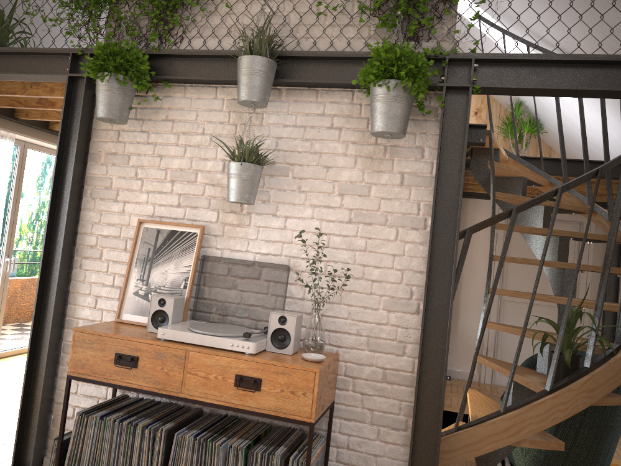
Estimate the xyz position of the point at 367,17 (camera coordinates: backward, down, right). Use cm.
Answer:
(-290, -115, 31)

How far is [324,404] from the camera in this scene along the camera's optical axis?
102 inches

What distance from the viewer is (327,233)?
9.58 feet

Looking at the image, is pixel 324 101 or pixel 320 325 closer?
pixel 320 325

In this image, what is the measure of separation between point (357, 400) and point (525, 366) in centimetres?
235

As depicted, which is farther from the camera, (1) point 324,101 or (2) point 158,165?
(2) point 158,165

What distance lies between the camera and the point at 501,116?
22.1 feet

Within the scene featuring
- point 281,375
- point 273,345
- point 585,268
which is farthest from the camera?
point 585,268

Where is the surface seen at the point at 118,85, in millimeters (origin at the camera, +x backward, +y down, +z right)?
(-3004, -812, -1059)

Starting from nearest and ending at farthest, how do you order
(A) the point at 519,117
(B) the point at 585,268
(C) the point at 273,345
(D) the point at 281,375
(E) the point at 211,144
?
(D) the point at 281,375, (C) the point at 273,345, (E) the point at 211,144, (B) the point at 585,268, (A) the point at 519,117

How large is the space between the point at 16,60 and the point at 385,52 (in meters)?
2.41

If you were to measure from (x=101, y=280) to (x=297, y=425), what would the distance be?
1405 millimetres

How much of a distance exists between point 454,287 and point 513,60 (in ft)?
3.73

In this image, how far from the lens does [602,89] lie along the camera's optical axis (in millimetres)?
2522

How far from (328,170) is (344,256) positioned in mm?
462

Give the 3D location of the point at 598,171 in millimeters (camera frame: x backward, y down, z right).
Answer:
(-2886, -324, 1515)

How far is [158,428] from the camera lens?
269cm

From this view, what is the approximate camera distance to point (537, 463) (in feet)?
13.0

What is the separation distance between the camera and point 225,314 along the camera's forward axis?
3.00 meters

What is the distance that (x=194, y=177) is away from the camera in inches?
123

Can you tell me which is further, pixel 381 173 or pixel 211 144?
pixel 211 144

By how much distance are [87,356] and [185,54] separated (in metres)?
1.70

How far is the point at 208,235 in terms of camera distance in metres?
3.09
